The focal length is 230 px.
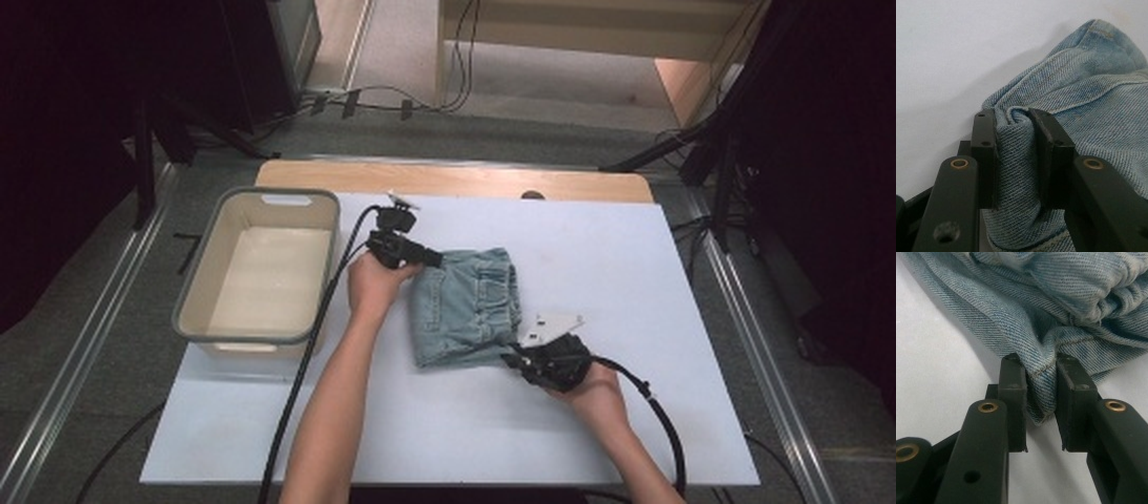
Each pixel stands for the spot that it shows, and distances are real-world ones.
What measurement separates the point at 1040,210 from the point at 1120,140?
0.184ft

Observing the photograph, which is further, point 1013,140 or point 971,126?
point 971,126

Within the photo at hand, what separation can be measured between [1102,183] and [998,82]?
0.09 meters

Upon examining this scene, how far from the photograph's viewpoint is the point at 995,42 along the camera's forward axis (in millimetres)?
144

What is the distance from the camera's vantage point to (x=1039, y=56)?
0.16 metres

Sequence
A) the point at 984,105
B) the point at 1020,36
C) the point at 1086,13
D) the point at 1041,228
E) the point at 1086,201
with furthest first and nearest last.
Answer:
the point at 1086,13 > the point at 1020,36 > the point at 984,105 > the point at 1041,228 > the point at 1086,201

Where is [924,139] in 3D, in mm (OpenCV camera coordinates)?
(-47, 6, 105)

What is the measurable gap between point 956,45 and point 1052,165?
0.09 metres

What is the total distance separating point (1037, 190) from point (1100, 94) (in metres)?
0.07

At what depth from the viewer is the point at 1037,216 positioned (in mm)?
92

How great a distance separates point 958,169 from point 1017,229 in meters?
0.04

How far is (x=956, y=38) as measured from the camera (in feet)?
0.42

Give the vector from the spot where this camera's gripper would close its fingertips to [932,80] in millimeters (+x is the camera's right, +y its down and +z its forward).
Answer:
(-41, -26, 3)

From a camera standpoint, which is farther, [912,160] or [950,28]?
[950,28]

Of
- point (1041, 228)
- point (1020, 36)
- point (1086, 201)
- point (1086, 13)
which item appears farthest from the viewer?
point (1086, 13)

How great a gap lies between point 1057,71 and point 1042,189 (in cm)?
6.6

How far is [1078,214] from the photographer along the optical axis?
0.08 meters

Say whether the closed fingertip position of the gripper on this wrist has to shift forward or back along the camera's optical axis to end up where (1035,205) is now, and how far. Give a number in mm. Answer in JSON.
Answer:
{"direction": "back", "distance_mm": 21}

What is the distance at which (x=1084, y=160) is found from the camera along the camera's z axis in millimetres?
79

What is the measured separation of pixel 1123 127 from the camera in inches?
4.90

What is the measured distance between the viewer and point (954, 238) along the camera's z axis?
0.05m

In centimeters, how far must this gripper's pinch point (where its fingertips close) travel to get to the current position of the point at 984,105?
2.0

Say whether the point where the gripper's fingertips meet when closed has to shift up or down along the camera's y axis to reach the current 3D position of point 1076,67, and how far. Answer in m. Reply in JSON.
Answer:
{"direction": "up", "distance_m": 0.034}

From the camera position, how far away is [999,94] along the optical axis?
0.11 meters

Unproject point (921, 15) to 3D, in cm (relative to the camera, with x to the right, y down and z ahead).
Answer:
(-5.6, -6.3, 12.1)

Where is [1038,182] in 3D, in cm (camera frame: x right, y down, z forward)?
(0.6, 2.3, 9.3)

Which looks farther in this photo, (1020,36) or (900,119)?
(1020,36)
